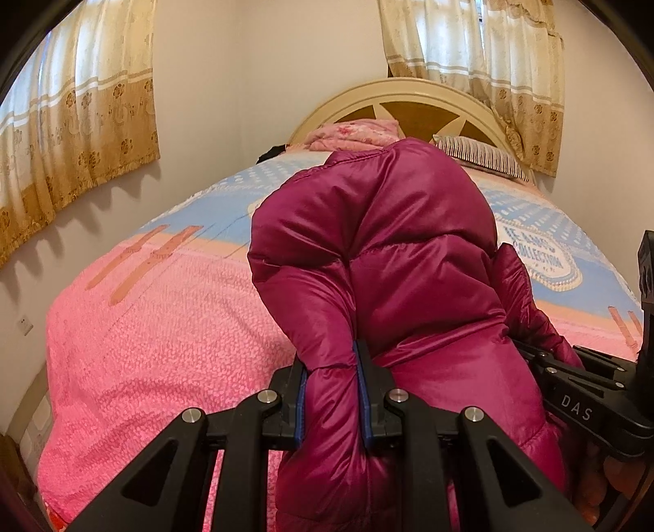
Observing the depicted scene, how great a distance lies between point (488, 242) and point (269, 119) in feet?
7.219

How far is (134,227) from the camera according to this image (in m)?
1.187

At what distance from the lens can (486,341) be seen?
106 mm

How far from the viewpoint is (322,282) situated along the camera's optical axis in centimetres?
12.2

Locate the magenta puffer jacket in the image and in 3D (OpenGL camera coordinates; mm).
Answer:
(393, 254), at (31, 13, -119)

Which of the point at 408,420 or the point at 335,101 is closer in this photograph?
the point at 408,420

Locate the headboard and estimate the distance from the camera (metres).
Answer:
[413, 92], 1.312 metres

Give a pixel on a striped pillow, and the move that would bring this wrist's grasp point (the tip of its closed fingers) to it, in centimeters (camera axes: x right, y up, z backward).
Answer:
(478, 158), offset (89.3, 77.0, -104.6)

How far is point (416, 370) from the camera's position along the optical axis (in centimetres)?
10.6

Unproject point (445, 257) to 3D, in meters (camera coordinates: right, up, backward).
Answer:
(0.057, 0.012, -0.114)

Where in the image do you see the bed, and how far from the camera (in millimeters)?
(164, 336), 272 millimeters

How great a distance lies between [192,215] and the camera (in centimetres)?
58.1

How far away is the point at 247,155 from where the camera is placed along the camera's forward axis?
202.6cm

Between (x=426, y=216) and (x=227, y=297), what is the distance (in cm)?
29.3

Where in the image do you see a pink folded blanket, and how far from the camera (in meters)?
(356, 133), 1.253 meters

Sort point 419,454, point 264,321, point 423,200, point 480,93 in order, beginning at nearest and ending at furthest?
1. point 419,454
2. point 423,200
3. point 264,321
4. point 480,93

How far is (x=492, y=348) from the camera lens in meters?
0.102

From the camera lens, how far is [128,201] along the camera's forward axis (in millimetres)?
1087

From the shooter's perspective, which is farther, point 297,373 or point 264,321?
point 264,321

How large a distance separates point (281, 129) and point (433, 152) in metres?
2.097

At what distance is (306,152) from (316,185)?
1.329 metres

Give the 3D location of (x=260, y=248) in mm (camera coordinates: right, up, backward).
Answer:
(-37, 18, -133)
